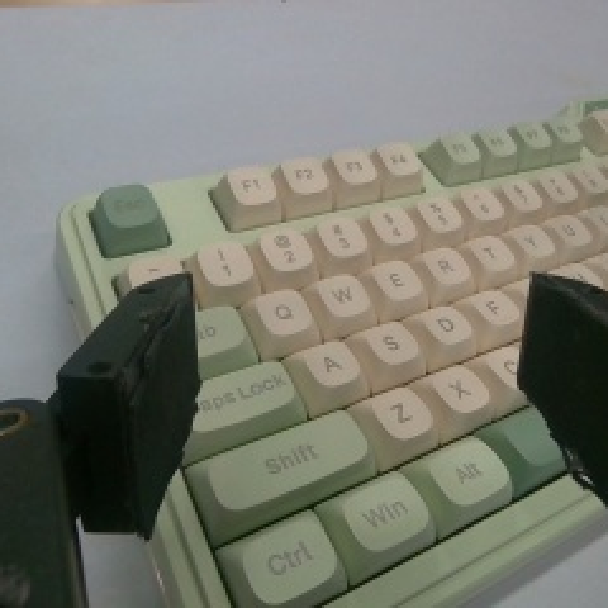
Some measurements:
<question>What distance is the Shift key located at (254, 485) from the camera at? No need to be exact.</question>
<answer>12 cm</answer>
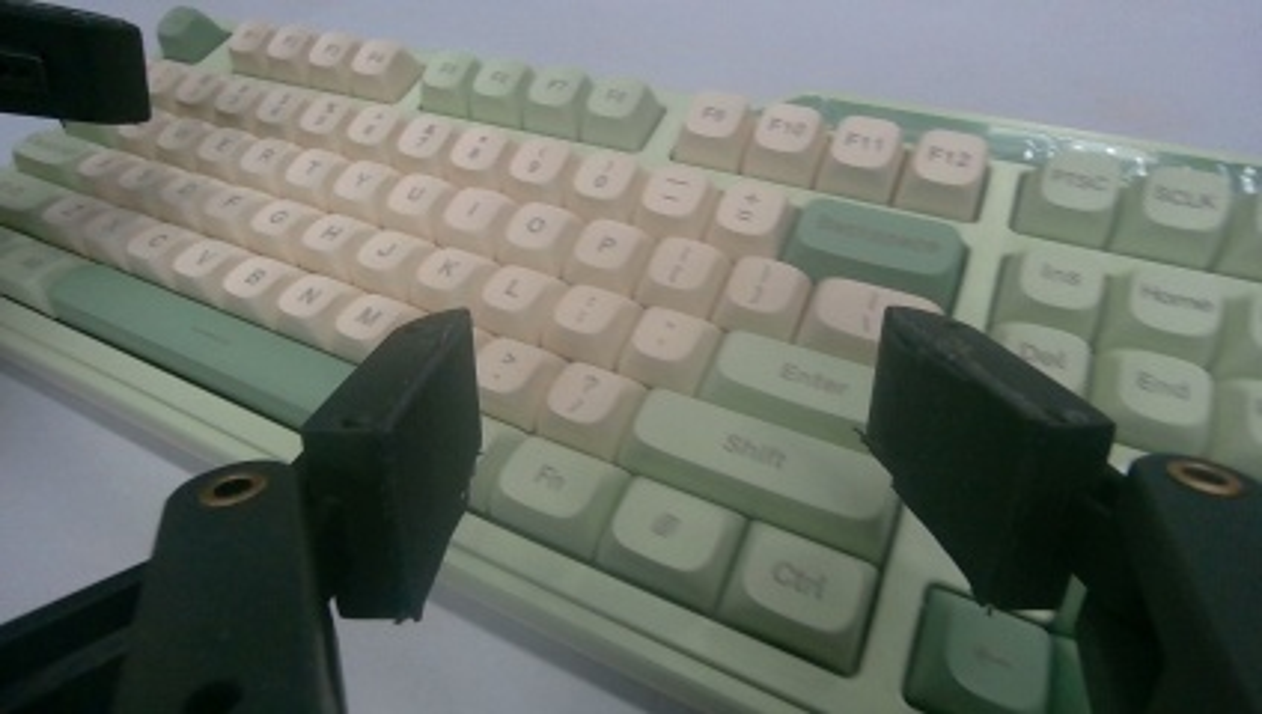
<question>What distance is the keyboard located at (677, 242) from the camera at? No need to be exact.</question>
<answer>15 cm</answer>
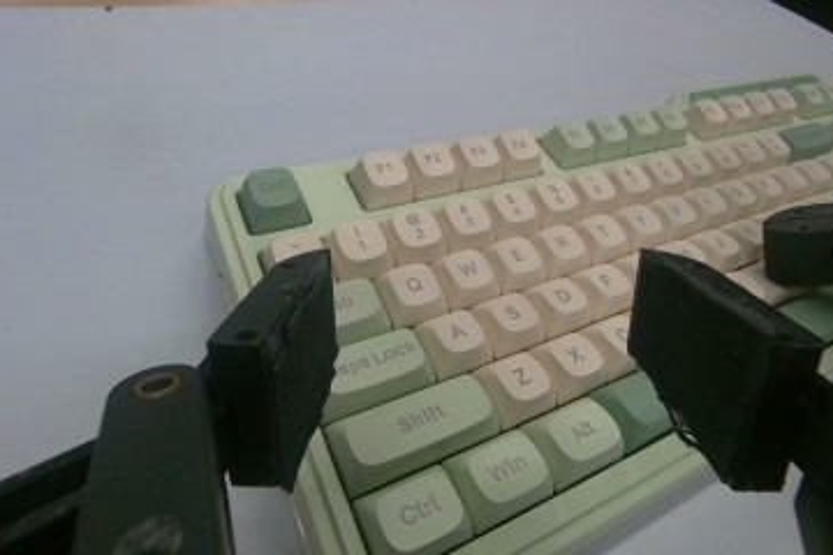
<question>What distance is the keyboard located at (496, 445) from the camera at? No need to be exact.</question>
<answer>12 cm</answer>
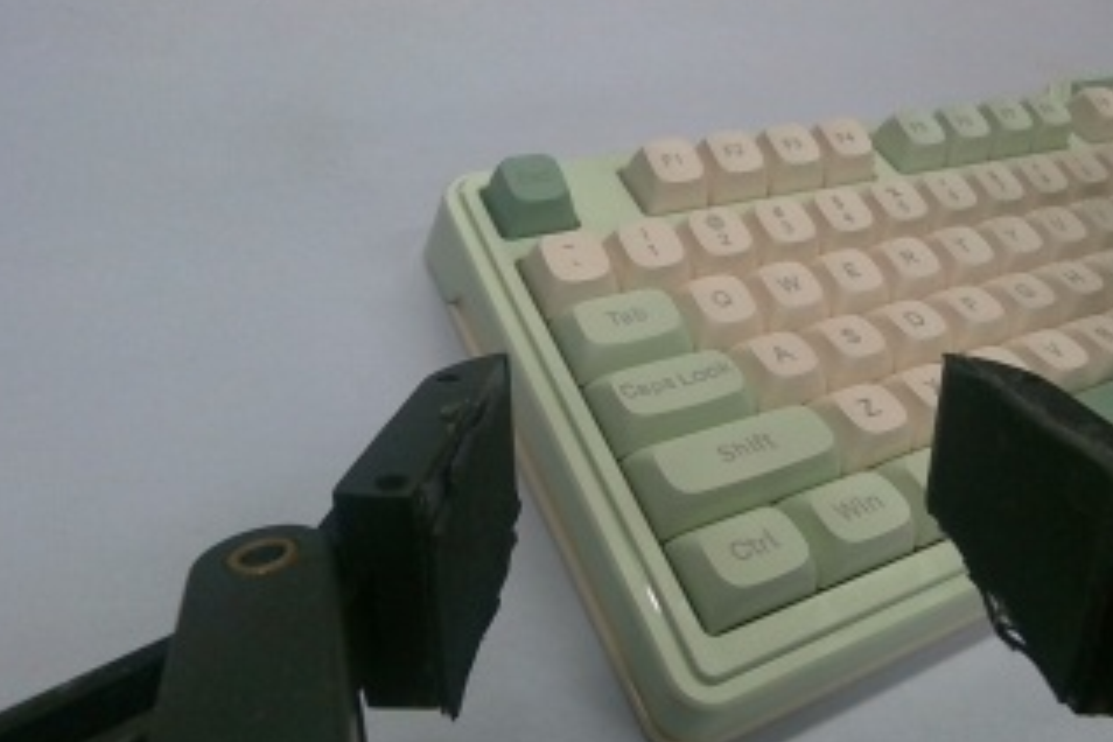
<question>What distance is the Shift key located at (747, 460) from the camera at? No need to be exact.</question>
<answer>14 cm</answer>
